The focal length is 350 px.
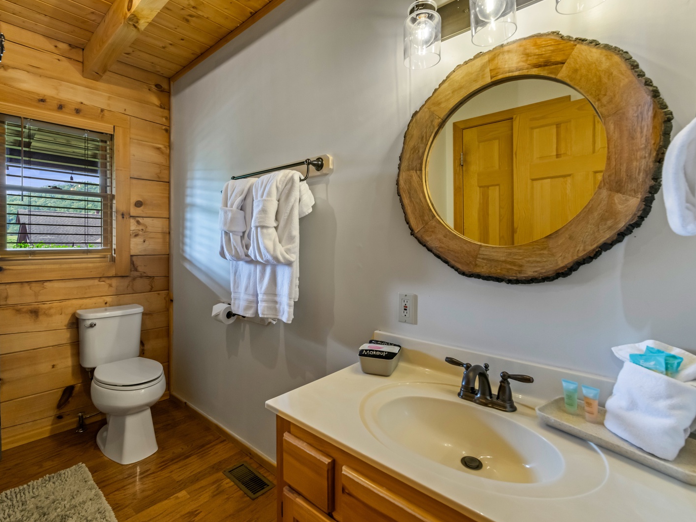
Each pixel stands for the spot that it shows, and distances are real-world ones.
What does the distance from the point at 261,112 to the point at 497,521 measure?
6.26ft

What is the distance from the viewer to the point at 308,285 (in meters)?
1.66

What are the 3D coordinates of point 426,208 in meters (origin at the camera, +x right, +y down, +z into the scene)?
(0.26, -0.18, 1.22)

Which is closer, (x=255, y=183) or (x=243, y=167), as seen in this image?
(x=255, y=183)

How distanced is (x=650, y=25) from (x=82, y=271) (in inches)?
111

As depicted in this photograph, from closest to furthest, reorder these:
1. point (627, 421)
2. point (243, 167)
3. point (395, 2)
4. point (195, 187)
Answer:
point (627, 421), point (395, 2), point (243, 167), point (195, 187)

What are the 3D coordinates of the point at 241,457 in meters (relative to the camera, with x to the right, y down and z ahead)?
(-0.59, 1.09, 1.93)

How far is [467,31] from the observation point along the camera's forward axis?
1.15 metres

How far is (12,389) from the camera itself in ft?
6.37

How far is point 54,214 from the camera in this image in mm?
2080

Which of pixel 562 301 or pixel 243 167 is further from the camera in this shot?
pixel 243 167

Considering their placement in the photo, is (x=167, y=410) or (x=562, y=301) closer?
(x=562, y=301)

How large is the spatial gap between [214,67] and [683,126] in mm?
2286

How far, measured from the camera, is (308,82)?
165 centimetres

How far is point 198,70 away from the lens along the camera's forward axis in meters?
2.34

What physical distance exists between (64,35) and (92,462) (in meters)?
2.49

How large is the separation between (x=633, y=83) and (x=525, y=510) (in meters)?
0.97

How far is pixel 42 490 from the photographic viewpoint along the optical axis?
1582 millimetres

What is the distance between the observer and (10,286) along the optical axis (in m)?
1.92

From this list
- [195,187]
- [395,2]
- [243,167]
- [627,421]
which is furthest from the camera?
[195,187]

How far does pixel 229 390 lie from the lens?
208cm

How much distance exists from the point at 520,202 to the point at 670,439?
63cm

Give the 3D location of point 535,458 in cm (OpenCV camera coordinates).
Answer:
(44, 47, 87)
